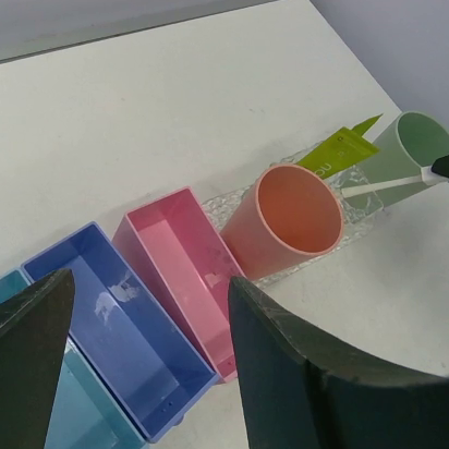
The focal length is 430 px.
The pink cup at pixel (286, 223) less wide than 20 cm?
A) No
B) Yes
Answer: B)
Who is nearer to the camera, the pink cup at pixel (286, 223) or the green cup at pixel (413, 141)?
A) the pink cup
B) the green cup
Answer: A)
Camera distance of the dark blue bin at pixel (133, 343)?
A) 40.5 cm
B) 21.7 cm
Answer: A)
